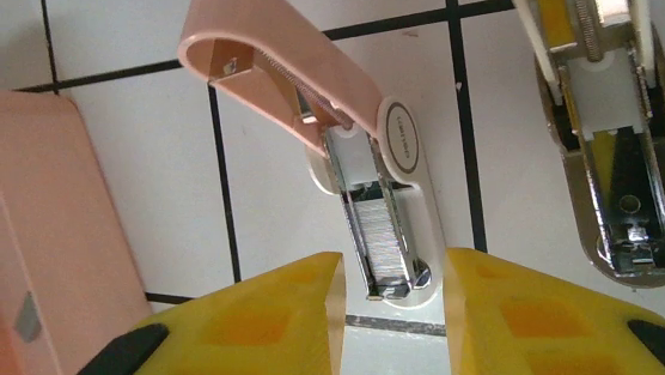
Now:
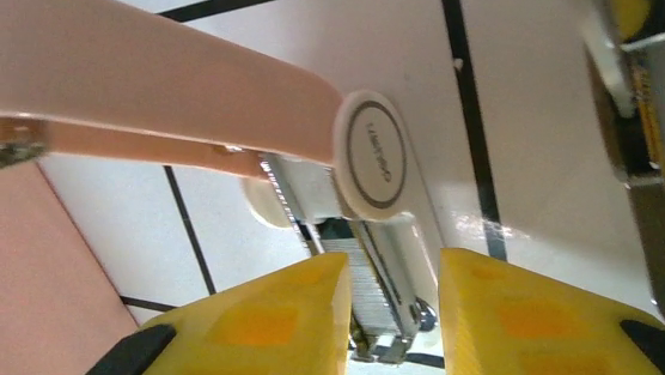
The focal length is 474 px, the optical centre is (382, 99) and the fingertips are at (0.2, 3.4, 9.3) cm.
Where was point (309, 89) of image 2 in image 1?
[366, 84]
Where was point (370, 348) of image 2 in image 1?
[379, 294]
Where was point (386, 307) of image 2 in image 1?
[397, 255]
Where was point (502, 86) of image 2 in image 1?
[487, 102]
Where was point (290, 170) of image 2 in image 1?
[339, 146]
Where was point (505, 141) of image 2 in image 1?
[487, 140]
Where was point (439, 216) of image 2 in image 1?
[437, 198]
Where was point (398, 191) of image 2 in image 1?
[414, 165]
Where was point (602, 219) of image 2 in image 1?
[548, 195]
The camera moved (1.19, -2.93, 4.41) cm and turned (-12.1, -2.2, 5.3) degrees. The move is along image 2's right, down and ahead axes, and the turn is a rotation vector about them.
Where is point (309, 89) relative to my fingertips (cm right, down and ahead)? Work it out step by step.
Match in image 1: (366, 84)
Lens distortion: small
With the camera's turn undone = (366, 84) rotated by (12.1, 2.2, -5.3) degrees = (378, -17)
Disparity in y = -17 - 89 = -106 px
Pixels from centre = -17 - 99 = -116 px
Depth = (focal length · move down - pixels from centre · move ahead) / disparity = (474 · (-2.93) - (-116) · 4.41) / (-106) = (-1388.82 - (-511.56)) / (-106) = -877.26 / (-106) = 8.3 cm
Right of the camera = (x - centre x) · depth / focal length = (309 - 382) · 8.3 / 474 = -1.3 cm
Down from the camera = (y - centre y) · depth / focal length = (89 - 99) · 8.3 / 474 = -0.2 cm
Offset = (right, down, depth) - fingertips = (-1.3, -0.2, 8.3) - (0.2, 3.4, 9.3) = (-1.5, -3.6, -1.0) cm
Is that point where the fingertips would close? no
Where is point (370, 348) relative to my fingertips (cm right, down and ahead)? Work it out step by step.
Match in image 1: (379, 294)
Lens distortion: small
With the camera's turn undone = (379, 294) rotated by (12.1, 2.2, -5.3) degrees = (409, 184)
Disparity in y = 184 - 348 = -164 px
Pixels from centre = 184 - 99 = 85 px
Depth = (focal length · move down - pixels from centre · move ahead) / disparity = (474 · (-2.93) - 85 · 4.41) / (-164) = (-1388.82 - 374.85) / (-164) = -1763.67 / (-164) = 10.8 cm
Right of the camera = (x - centre x) · depth / focal length = (370 - 382) · 10.8 / 474 = -0.3 cm
Down from the camera = (y - centre y) · depth / focal length = (348 - 99) · 10.8 / 474 = 5.7 cm
Offset = (right, down, depth) - fingertips = (-0.3, 5.7, 10.8) - (0.2, 3.4, 9.3) = (-0.5, 2.3, 1.5) cm
Is that point where the fingertips would close? no
